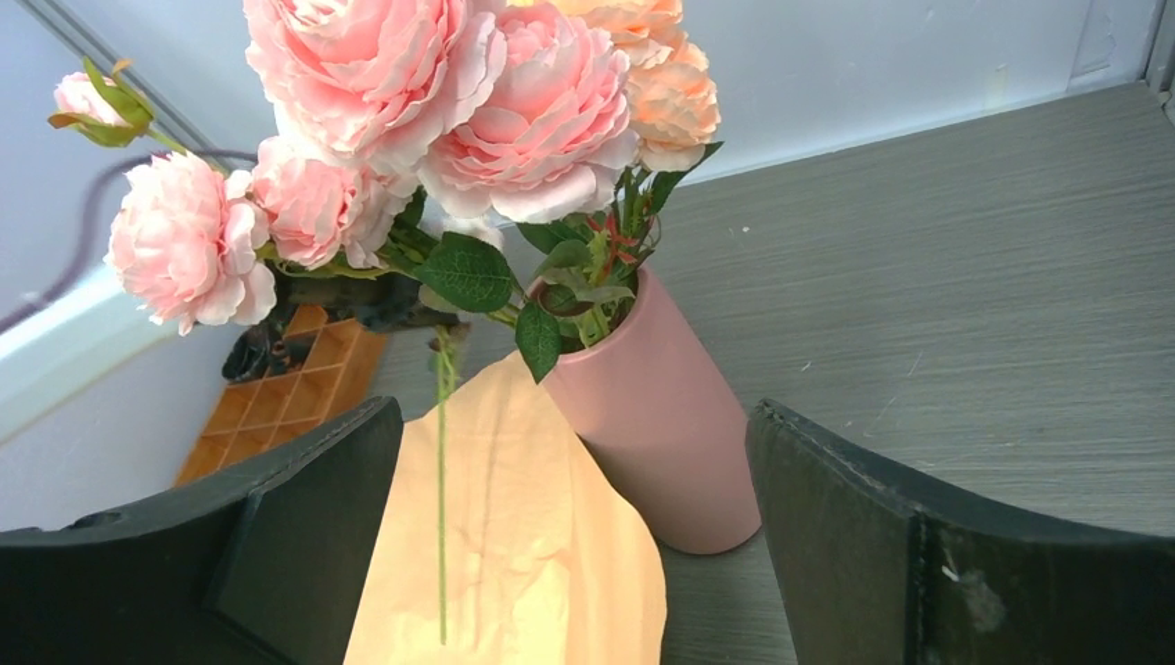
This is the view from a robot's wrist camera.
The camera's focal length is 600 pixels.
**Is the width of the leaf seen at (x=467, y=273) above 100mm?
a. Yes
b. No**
b

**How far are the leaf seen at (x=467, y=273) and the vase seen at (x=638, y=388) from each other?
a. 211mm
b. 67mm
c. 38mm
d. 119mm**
d

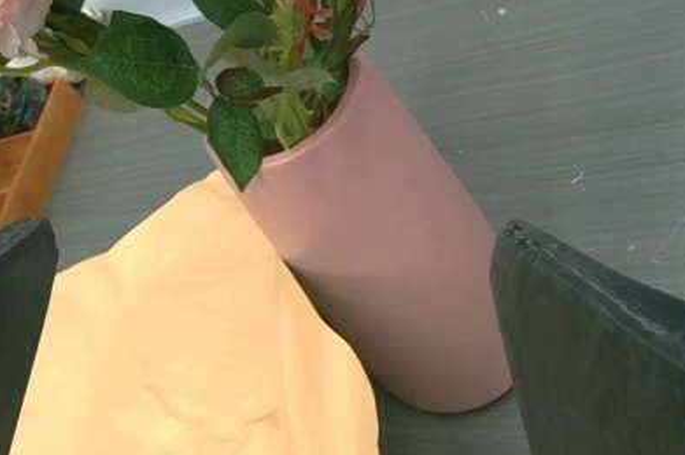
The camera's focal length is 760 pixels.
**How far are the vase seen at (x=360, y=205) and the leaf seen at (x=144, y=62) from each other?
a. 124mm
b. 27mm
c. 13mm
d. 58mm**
a

